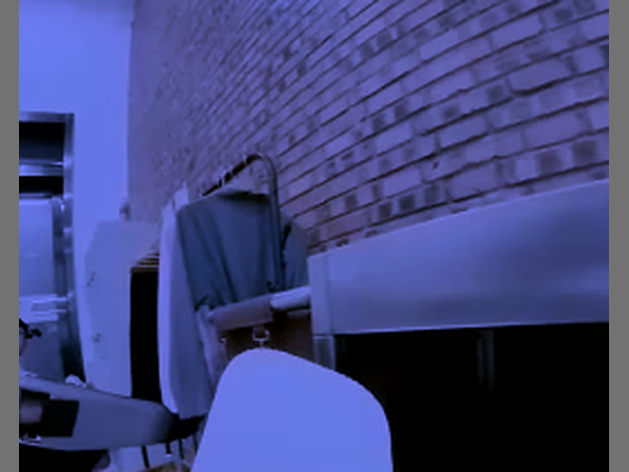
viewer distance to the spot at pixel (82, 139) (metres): 2.961
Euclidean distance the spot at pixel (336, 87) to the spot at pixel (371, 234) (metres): 0.501
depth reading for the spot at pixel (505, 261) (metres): 0.212
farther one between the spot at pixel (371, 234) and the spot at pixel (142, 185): spot at pixel (142, 185)
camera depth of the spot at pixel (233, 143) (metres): 1.559
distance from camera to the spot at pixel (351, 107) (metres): 1.048
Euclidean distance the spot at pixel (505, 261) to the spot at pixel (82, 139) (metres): 3.728
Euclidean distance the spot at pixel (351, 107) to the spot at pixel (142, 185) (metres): 2.223
